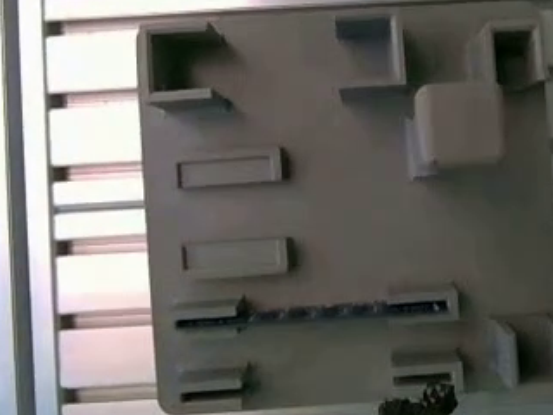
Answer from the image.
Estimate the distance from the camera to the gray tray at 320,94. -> Roughly 14.1 inches from the viewpoint.
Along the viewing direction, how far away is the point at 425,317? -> Somewhere near 13.2 inches.
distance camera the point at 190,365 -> Close to 14.6 inches.
